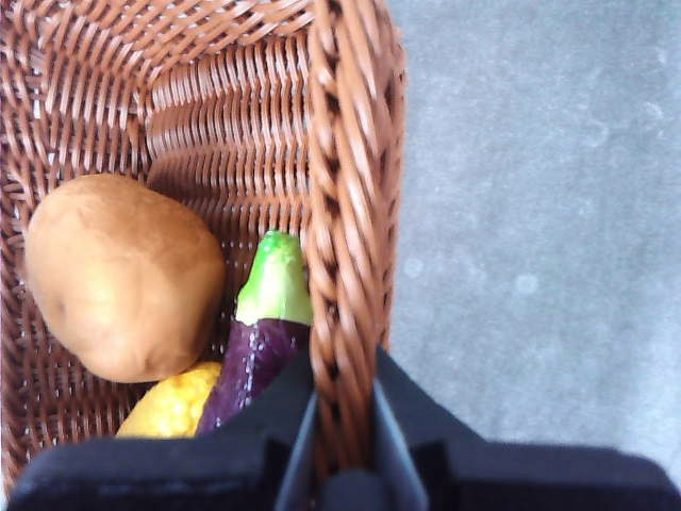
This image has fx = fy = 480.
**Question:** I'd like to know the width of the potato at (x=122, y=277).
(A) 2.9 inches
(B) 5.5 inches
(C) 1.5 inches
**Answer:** (A) 2.9 inches

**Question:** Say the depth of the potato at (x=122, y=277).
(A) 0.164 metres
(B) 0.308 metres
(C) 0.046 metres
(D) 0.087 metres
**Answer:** (A) 0.164 metres

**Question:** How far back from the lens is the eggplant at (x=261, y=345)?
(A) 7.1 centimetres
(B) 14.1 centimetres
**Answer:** (B) 14.1 centimetres

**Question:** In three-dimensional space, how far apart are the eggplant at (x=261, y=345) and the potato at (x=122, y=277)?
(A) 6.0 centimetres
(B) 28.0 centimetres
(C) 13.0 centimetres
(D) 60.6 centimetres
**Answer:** (A) 6.0 centimetres

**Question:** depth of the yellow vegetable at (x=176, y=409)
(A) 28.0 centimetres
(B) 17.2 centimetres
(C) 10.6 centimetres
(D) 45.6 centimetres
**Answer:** (B) 17.2 centimetres

